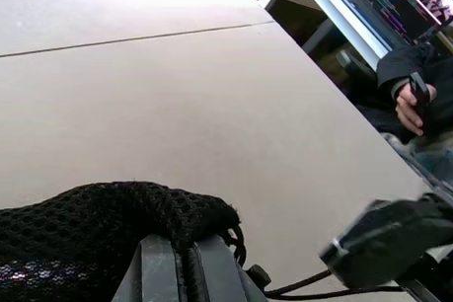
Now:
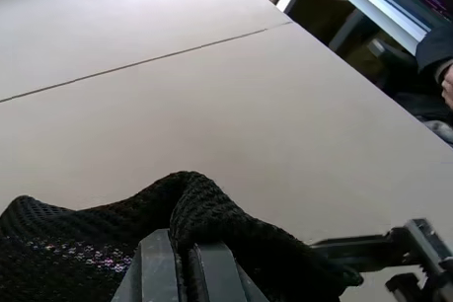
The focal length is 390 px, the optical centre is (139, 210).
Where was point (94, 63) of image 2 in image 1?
[89, 33]
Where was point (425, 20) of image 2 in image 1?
[388, 39]
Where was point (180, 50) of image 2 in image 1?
[170, 33]
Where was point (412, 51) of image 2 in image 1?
[373, 67]
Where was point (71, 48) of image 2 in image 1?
[68, 15]
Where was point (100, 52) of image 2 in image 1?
[95, 23]
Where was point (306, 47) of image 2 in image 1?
[284, 48]
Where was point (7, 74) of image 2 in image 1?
[5, 31]
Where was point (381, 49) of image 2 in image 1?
[347, 60]
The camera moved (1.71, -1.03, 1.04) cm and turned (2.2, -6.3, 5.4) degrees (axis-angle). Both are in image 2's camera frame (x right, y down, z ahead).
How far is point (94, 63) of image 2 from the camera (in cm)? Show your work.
Match in image 1: (89, 33)
Lens distortion: small
Without the rotation = (89, 33) rotated by (-2.2, 6.3, -5.4) degrees = (117, 56)
Shift in x = 117 - 94 = 23 px
Pixels from centre = 117 - 139 = -22 px
Depth = (focal length · move right - pixels from centre · move ahead) / shift = (390 · 1.71 - (-22) · 1.04) / 23 = (666.9 - (-22.88)) / 23 = 689.78 / 23 = 30.0 cm
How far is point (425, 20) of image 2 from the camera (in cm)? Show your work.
Match in image 1: (388, 39)
Lens distortion: too large to triangulate
Depth ≈ 114.6 cm
